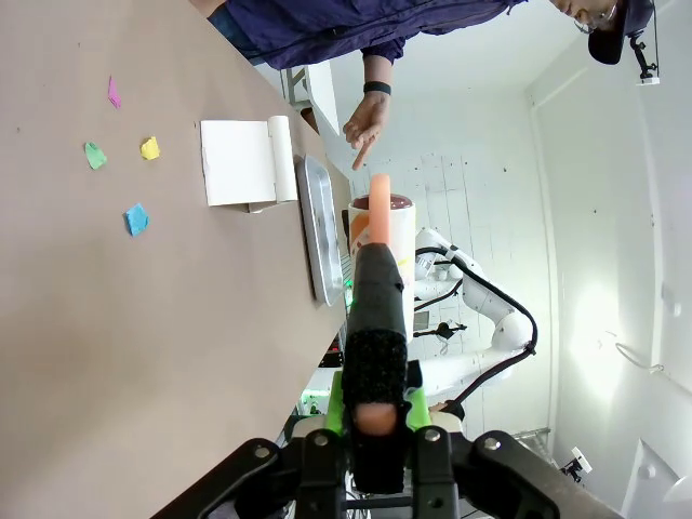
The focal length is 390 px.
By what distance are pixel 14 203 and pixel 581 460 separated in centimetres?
98.6

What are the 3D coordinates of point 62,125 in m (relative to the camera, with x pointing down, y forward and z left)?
(-0.095, 0.205, 0.194)

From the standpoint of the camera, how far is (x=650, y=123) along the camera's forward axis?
1.764 meters

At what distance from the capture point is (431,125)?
382.3 cm

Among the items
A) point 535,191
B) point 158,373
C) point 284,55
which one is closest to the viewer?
point 158,373

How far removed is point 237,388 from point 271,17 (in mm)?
606

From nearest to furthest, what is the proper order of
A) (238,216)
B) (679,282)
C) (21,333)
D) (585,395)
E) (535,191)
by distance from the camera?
(21,333), (238,216), (679,282), (585,395), (535,191)

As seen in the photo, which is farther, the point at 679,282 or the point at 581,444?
the point at 581,444

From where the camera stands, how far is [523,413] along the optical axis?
3.907m

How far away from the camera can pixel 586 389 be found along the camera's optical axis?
2.981 metres

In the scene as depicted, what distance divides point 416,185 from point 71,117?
3901 mm

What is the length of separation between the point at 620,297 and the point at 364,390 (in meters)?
3.095

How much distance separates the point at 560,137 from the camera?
3.026m

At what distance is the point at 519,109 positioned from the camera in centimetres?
359.5

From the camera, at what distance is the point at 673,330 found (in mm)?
1796

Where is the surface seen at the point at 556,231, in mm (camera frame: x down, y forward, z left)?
(-325, 3442, -2045)

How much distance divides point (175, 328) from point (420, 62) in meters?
3.449

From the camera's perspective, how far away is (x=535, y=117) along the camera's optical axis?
134.63 inches

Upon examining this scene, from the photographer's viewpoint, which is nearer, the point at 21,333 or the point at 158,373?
the point at 21,333

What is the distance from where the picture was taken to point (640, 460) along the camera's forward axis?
2.036m

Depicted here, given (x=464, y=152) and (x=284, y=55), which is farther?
(x=464, y=152)

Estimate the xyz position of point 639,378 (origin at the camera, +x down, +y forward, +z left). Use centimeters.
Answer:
(81.3, 216.3, -209.6)

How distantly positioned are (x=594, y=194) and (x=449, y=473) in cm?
325.8
